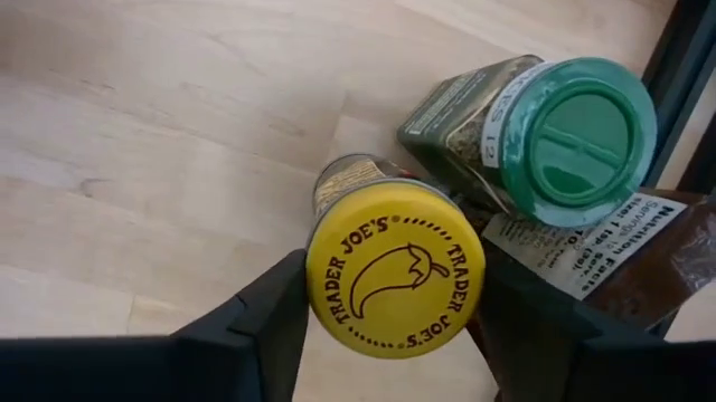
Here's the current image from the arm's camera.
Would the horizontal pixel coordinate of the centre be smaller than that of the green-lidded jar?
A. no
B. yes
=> B
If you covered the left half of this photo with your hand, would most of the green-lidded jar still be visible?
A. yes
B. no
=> A
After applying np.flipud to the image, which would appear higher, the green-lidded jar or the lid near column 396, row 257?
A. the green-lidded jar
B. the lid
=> B
